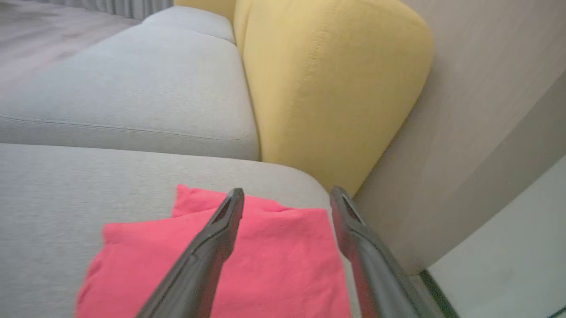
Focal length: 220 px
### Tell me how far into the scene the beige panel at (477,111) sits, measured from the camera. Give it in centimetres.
Roughly 37.7cm from the viewpoint.

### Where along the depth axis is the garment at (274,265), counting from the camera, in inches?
Looks like 7.8in.

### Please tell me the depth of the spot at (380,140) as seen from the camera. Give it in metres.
Close to 0.506m.

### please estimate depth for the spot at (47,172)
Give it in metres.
About 0.264m.

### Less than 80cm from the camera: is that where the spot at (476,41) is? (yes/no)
yes

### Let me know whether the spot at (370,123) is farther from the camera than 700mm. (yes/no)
no

